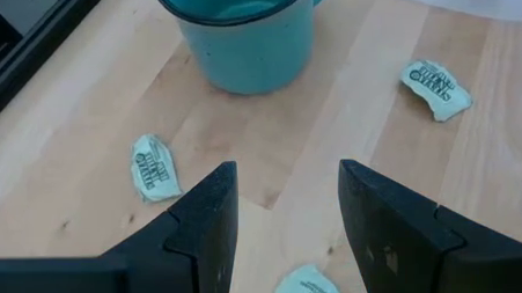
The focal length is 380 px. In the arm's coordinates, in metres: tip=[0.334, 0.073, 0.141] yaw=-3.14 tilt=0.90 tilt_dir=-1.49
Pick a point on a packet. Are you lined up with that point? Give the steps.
Packet: at (311, 292)
Spot straight below the gripper: (290, 260)
Error right in the image ~ 0.012 m
Error up in the image ~ -0.019 m
Image right, in the arm's axes = (cos(yaw), sin(yaw)) = (cos(-3.14), sin(-3.14)) = (-1.000, -0.002)
Image up, in the arm's axes = (-sin(yaw), cos(yaw)) = (0.002, -1.000)
Move = error right * image right + error up * image up = 0.012 * (-1.000, -0.002) + (-0.019) * (0.002, -1.000) = (-0.012, 0.019) m
Target = tip + move = (0.334, 0.073) + (-0.012, 0.019) = (0.322, 0.092) m
Length of the move = sqrt((-0.012)**2 + 0.019**2) = 0.022 m
Lined up (within 0.02 m)? 0.022 >= 0.02, so no
